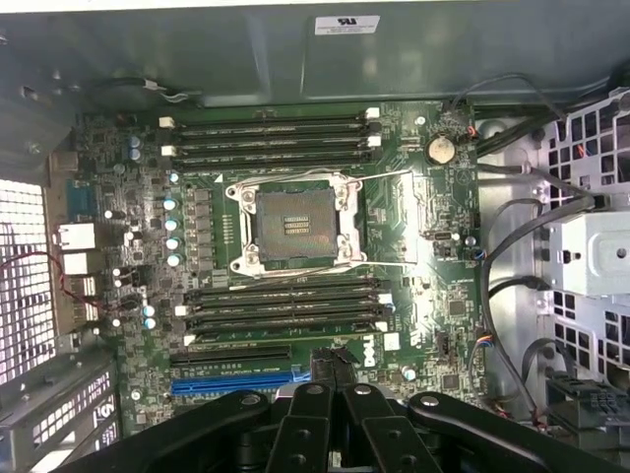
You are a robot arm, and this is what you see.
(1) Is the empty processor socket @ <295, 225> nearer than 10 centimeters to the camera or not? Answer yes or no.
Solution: no
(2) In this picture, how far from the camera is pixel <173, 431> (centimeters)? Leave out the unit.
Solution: 8.6
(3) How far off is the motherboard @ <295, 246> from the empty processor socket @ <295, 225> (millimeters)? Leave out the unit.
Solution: 16
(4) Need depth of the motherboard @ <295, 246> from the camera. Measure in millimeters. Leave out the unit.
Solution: 292
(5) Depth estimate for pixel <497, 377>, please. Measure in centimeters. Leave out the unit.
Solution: 31.8
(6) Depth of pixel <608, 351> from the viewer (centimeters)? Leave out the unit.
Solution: 26.1
